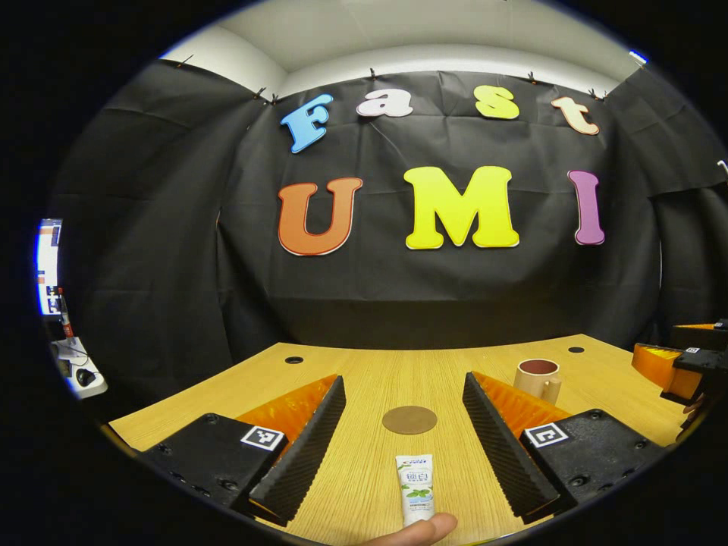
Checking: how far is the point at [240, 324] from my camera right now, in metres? 0.728 m.
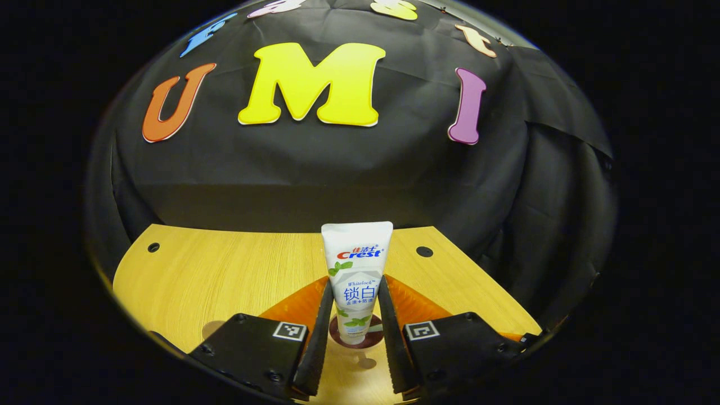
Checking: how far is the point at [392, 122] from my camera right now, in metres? 0.410 m.
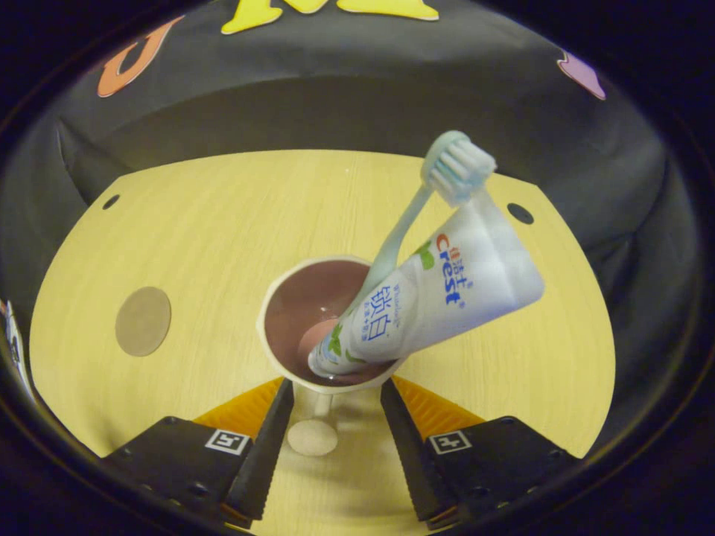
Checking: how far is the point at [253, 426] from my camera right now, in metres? 0.073 m.
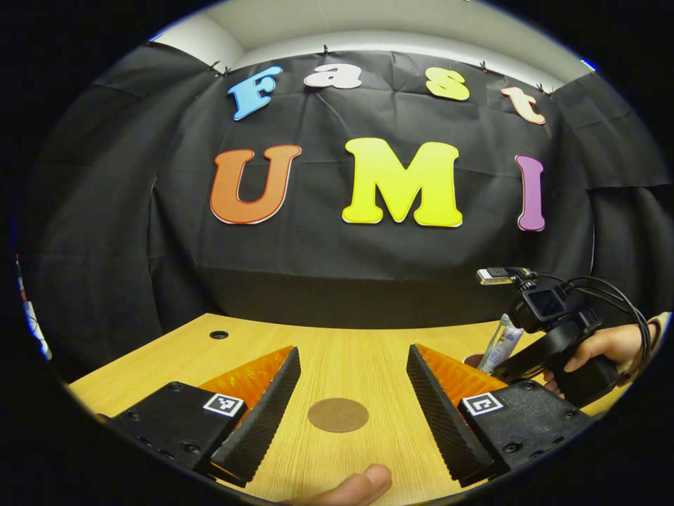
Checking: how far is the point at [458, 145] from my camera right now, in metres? 0.569 m.
